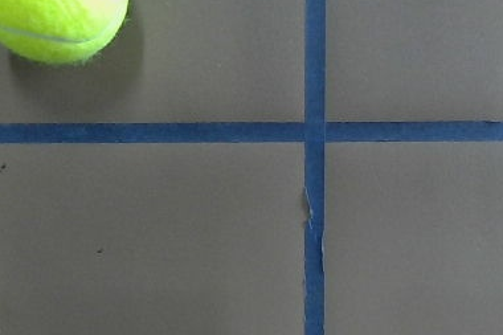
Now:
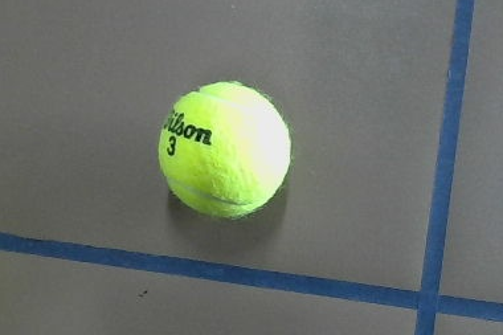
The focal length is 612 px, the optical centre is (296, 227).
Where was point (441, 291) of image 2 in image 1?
[327, 118]
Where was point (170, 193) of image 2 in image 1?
[5, 51]
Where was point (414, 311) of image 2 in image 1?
[301, 144]
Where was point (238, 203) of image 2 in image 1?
[71, 39]
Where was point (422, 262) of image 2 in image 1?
[303, 89]
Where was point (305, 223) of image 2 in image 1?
[167, 63]
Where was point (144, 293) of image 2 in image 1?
[2, 168]
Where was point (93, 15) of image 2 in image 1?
out of view
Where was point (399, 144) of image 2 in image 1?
out of view
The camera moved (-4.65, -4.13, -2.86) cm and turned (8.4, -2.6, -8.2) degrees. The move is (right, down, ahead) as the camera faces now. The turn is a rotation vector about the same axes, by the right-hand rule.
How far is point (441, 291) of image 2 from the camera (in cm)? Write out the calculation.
Same point in image 1: (327, 118)
Lens distortion: small
Corrected for the turn = (327, 118) rotated by (-8.4, 2.6, 8.2) degrees = (363, 216)
Shift in x = 363 - 441 = -78 px
Pixels from centre = 363 - 296 = 67 px
Depth = (focal length × move right - pixels from centre × move ahead) / shift = (612 × (-4.65) - 67 × (-2.86)) / (-78) = (-2845.8 - (-191.62)) / (-78) = -2654.18 / (-78) = 34.0 cm
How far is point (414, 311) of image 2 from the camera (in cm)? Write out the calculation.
Same point in image 1: (301, 144)
Lens distortion: small
Corrected for the turn = (301, 144) rotated by (-8.4, 2.6, 8.2) degrees = (334, 237)
Shift in x = 334 - 414 = -80 px
Pixels from centre = 334 - 296 = 38 px
Depth = (focal length × move right - pixels from centre × move ahead) / shift = (612 × (-4.65) - 38 × (-2.86)) / (-80) = (-2845.8 - (-108.68)) / (-80) = -2737.12 / (-80) = 34.2 cm
